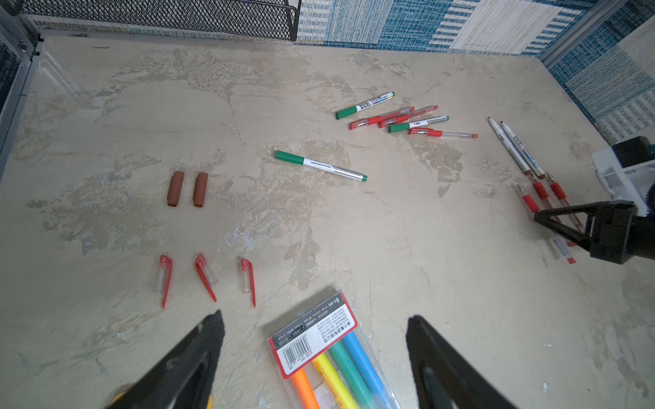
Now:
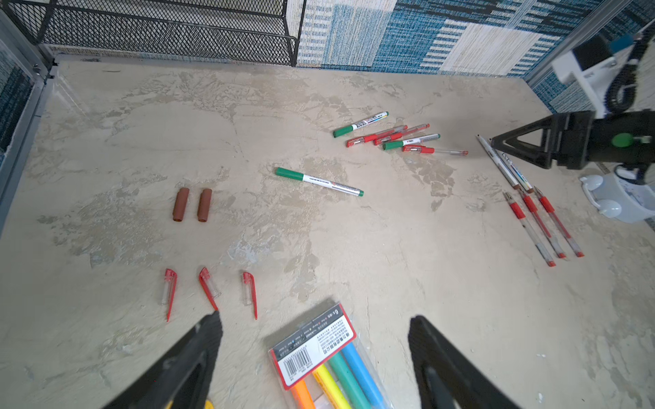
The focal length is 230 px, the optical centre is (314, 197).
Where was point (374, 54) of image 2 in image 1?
[380, 30]
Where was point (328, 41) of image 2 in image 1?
[331, 15]
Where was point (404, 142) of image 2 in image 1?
[411, 125]
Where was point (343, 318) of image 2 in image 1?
[344, 307]
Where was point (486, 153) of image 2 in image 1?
[497, 137]
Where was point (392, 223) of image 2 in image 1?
[396, 209]
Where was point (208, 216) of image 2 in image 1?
[204, 202]
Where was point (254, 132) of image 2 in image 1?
[252, 113]
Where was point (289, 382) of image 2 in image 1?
[288, 371]
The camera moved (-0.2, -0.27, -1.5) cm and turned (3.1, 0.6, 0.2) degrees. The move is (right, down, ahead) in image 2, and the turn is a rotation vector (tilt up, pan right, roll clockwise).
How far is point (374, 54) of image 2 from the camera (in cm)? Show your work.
Same point in image 1: (380, 30)
Lens distortion: small, but non-square pixels can throw off triangulation
Depth by eye ≈ 54.2 cm
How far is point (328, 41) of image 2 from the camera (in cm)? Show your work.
Same point in image 1: (331, 15)
Lens distortion: small, but non-square pixels can throw off triangulation
Depth by eye ≈ 49.1 cm
